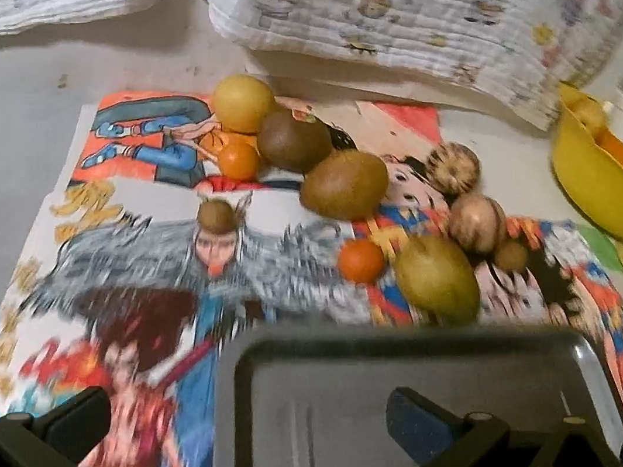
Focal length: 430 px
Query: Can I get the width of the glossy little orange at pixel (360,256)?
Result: About 1.4 inches.
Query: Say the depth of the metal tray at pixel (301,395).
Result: About 9.9 inches.
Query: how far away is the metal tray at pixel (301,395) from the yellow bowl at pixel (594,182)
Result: About 15.1 inches.
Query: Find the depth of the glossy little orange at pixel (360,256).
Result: About 11.5 inches.
